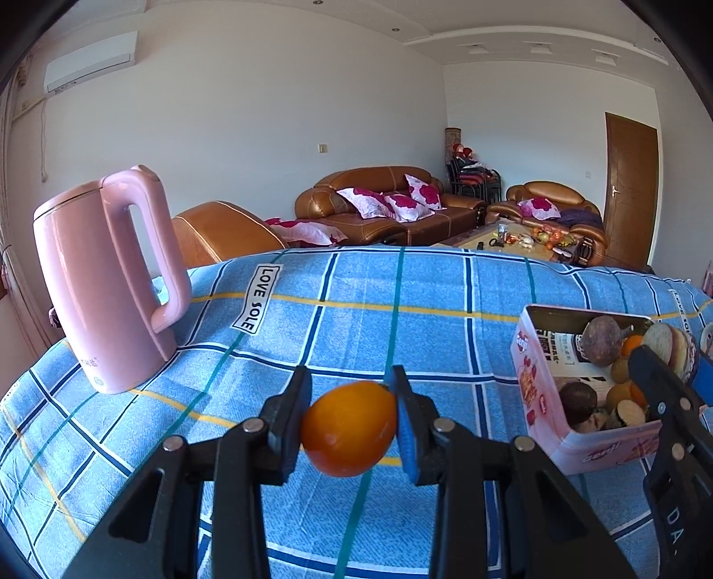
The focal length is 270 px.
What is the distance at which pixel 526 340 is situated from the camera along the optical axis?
0.639 feet

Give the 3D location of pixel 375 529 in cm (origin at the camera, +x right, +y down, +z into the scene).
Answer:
(1.5, 12.6, 11.4)

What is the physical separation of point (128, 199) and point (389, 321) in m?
0.285

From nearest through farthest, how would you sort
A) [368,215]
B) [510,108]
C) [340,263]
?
[340,263]
[368,215]
[510,108]

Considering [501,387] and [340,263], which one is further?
[340,263]

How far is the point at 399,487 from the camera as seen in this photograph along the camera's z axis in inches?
5.43

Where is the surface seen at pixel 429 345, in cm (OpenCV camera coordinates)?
(7.6, 3.9, 24.9)

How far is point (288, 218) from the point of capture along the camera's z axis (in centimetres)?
239.4

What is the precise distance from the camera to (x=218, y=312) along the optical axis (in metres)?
0.309

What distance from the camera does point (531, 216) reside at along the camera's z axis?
2.535 meters

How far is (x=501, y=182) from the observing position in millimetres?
3345

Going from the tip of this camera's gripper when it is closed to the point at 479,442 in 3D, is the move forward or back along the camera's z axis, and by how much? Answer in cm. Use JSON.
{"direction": "back", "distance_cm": 6.2}

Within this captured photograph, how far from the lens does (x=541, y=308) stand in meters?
0.216

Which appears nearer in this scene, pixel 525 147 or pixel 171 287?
pixel 171 287

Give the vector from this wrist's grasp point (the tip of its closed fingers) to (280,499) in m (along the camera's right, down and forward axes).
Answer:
(-0.041, 0.085, 0.002)

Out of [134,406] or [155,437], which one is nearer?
[155,437]

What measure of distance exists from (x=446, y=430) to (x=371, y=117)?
335.1cm

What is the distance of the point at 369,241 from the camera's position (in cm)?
183.0

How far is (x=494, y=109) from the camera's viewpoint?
2879 millimetres

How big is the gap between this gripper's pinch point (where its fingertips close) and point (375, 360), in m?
0.118

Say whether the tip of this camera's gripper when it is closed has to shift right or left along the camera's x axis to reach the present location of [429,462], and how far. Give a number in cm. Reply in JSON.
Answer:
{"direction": "right", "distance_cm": 2.4}

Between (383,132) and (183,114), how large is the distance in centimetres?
224.6

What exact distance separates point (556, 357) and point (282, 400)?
0.845 ft

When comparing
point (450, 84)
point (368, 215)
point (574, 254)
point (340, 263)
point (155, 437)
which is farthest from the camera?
point (450, 84)

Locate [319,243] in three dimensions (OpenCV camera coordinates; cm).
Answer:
(-14.2, -30.0, 131.4)

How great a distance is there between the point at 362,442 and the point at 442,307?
21.4cm

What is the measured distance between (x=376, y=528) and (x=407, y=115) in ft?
12.930
